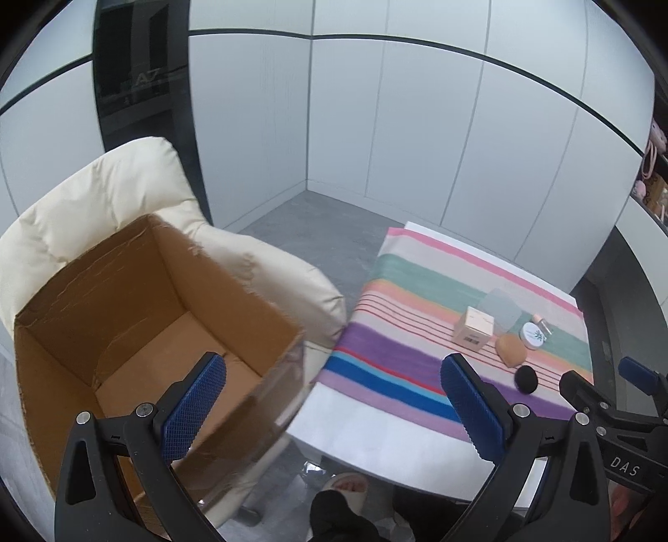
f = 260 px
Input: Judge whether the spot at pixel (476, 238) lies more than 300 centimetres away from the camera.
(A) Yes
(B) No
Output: B
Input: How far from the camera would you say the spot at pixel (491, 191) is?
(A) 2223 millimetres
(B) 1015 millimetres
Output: B
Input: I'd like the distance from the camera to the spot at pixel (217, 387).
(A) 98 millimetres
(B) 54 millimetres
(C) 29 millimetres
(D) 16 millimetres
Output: A
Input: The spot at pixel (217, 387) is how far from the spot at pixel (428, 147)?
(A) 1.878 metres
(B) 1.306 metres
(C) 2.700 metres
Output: B
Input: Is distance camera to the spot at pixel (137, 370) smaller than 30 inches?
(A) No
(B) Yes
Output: B
